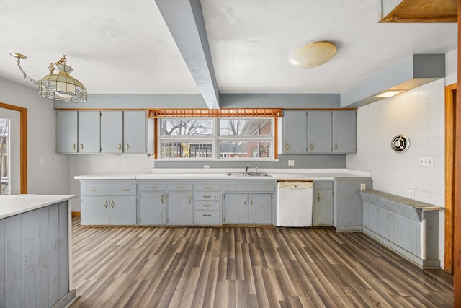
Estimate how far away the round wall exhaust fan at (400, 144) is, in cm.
279.9
